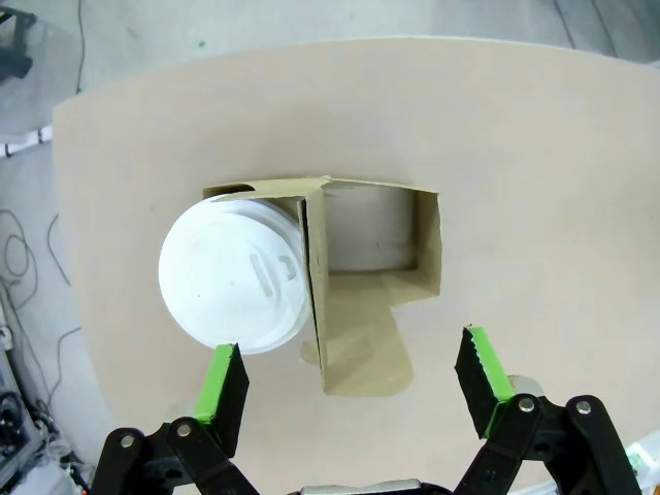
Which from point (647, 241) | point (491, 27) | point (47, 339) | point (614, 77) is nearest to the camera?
point (614, 77)

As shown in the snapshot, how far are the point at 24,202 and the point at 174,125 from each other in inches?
57.03

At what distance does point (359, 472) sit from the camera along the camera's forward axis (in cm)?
41.5

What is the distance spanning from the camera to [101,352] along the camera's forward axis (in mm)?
388

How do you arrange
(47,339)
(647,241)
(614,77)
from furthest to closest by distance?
1. (47,339)
2. (647,241)
3. (614,77)

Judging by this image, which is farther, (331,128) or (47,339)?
(47,339)

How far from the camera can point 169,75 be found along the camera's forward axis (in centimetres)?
33.7

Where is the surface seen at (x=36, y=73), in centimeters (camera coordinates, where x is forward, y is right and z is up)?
(120.1, -136.2, 83.3)

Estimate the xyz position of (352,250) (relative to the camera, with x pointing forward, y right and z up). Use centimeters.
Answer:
(36.9, 2.2, 0.3)

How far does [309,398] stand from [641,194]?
0.490 metres

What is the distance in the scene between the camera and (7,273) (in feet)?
4.130

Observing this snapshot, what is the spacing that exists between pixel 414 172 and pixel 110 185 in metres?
0.322

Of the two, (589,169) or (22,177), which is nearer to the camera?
(589,169)

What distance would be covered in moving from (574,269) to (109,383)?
1.913 feet

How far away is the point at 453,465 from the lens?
41.7cm

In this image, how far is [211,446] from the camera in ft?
0.278

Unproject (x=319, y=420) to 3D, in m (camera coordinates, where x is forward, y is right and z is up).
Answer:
(0.401, -0.012, -0.192)

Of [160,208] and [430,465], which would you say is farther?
[430,465]

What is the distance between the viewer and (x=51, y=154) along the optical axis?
1195 mm

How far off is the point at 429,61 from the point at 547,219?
21.1 centimetres

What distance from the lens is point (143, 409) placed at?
1.312 ft

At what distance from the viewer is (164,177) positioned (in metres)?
0.355

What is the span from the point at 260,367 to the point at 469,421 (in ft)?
0.854
